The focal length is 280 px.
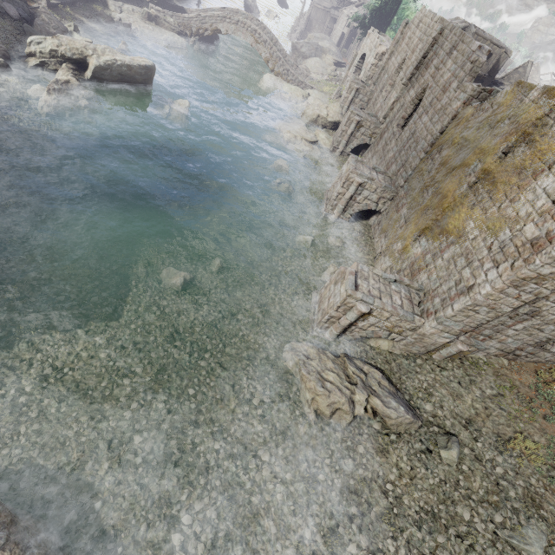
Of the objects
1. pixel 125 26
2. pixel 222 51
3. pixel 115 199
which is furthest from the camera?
pixel 222 51

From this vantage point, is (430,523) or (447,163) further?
(447,163)

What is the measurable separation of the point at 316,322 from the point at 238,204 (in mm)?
9794

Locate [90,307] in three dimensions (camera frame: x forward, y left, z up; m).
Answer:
(10.45, 7.03, -1.13)

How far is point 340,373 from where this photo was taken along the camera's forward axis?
10.2 m

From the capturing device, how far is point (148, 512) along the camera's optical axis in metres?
7.25

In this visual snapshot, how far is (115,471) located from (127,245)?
910 cm

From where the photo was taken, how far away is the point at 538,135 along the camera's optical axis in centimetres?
916

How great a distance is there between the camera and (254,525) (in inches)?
299

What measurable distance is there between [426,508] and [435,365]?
513 cm

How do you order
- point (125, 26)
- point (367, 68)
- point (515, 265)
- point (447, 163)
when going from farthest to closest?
point (367, 68) > point (125, 26) > point (447, 163) > point (515, 265)

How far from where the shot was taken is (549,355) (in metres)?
11.1

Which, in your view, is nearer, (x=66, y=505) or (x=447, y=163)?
(x=66, y=505)

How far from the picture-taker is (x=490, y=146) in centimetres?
1058

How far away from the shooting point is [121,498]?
23.9 ft

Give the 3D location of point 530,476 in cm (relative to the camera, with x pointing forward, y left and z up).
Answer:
(907, -826, -651)

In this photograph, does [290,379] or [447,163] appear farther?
[447,163]

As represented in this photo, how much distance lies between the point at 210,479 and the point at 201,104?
29086 mm

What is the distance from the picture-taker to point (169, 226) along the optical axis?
582 inches

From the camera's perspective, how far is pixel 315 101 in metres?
32.8

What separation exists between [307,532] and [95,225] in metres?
14.5

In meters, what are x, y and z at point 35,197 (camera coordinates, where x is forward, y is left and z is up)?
(12.76, 11.10, 3.69)

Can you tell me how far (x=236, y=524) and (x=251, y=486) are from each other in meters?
0.88
